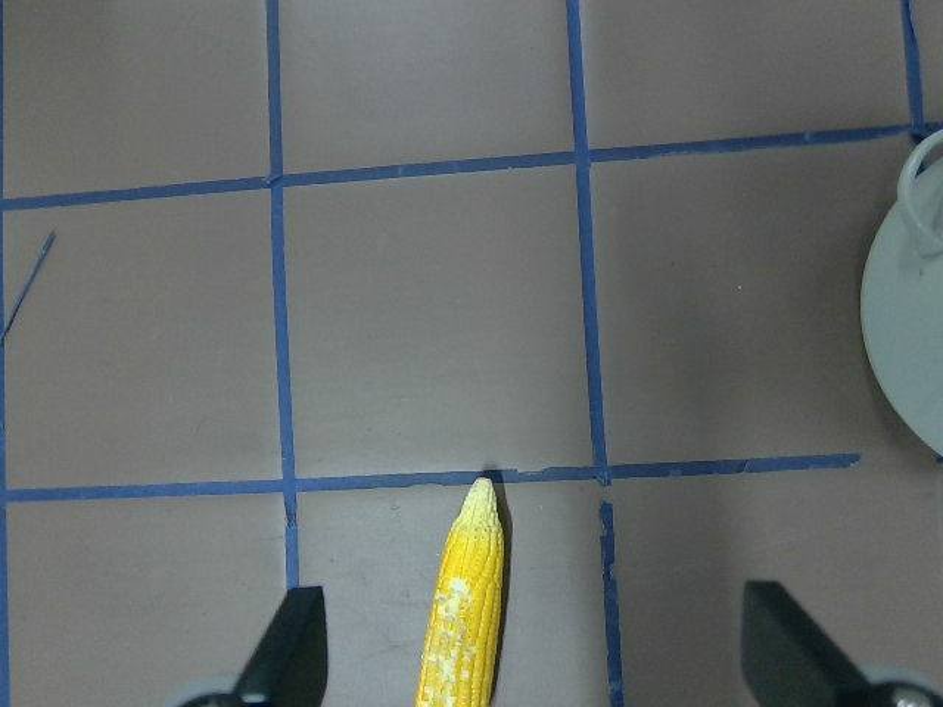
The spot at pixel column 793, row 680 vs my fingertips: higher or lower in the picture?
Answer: In the picture, the spot at pixel column 793, row 680 appears lower than the fingertips.
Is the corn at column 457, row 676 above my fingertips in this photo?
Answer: No.
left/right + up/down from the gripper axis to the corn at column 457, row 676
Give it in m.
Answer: You'd move 0.025 m left and 0.194 m down.
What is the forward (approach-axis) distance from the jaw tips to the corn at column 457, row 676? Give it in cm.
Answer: 28.9 cm or so.
